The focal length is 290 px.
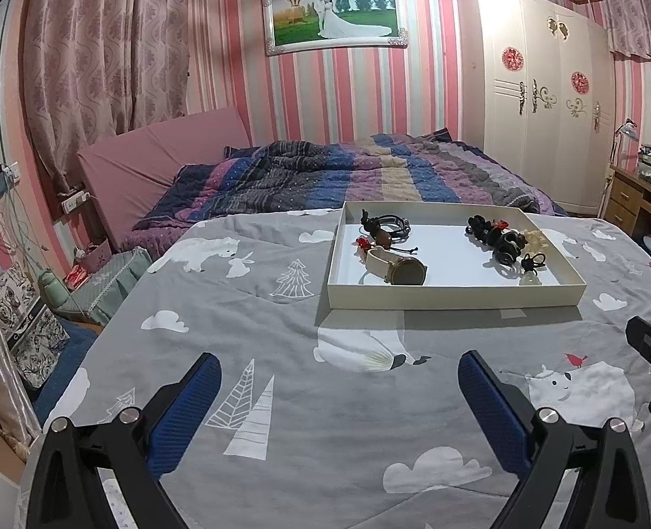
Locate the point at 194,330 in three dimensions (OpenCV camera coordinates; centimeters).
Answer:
(-15.1, 7.4, 30.4)

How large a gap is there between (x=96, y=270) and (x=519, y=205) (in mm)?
1950

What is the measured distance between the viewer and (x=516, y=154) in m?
1.991

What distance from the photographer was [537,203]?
3.274 feet

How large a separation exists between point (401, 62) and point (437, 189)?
1.917m

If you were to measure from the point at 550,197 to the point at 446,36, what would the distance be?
186.0 cm

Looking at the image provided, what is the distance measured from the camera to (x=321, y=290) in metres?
0.351

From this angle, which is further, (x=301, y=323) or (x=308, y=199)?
(x=308, y=199)

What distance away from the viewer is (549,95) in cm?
161.0

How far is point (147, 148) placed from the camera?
1.439m

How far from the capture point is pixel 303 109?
8.628 ft

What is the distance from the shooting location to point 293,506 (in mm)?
148

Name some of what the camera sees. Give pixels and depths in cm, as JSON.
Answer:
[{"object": "pink headboard cushion", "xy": [160, 163], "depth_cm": 155.0}, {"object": "striped blanket", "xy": [338, 172], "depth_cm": 157.8}, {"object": "white tray", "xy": [451, 296], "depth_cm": 28.9}, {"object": "beige-strap watch", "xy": [397, 269], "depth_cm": 31.7}]

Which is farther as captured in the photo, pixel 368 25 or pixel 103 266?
pixel 368 25

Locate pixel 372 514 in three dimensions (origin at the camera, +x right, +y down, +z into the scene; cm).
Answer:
(3.0, 16.7, 13.9)

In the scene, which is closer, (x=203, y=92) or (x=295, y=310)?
(x=295, y=310)

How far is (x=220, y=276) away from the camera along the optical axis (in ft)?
1.298

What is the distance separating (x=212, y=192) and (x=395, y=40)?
2.223 meters
